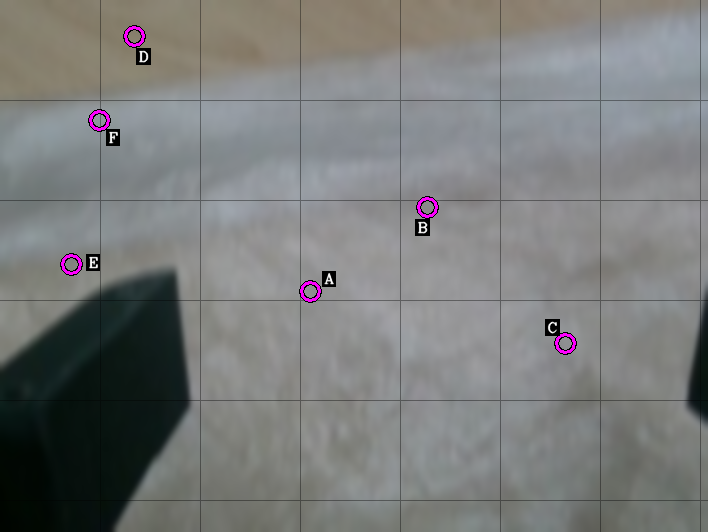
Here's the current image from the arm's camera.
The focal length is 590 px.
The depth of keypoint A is fourteen centimetres.
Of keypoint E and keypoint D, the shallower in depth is keypoint E.
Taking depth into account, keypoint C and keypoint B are five centimetres apart.
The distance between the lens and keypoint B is fifteen centimetres.
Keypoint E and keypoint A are six centimetres apart.
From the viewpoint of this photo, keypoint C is thirteen centimetres away.
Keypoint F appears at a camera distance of seventeen centimetres.
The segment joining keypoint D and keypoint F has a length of three centimetres.
